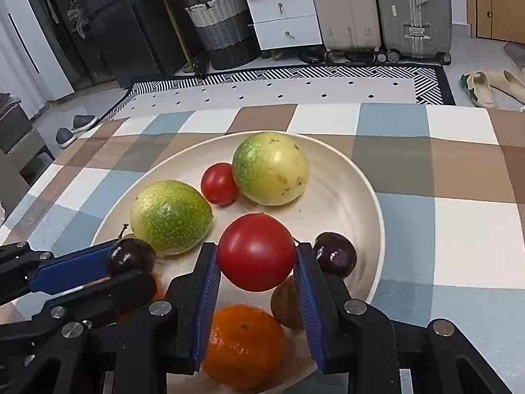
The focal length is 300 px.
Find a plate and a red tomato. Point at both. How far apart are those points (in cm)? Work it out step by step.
Plate: pixel (339, 200), depth ~ 20.9 cm
Red tomato: pixel (256, 248), depth ~ 11.4 cm
Offset across the image ~ 6.2 cm
Depth offset = 20.9 - 11.4 = 9.5 cm
Distance = sqrt(offset across the image**2 + depth offset**2) = sqrt(6.2**2 + 9.5**2) = 11.3 cm
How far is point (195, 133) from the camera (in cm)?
36.1
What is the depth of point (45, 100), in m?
3.294
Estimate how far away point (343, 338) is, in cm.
6.7
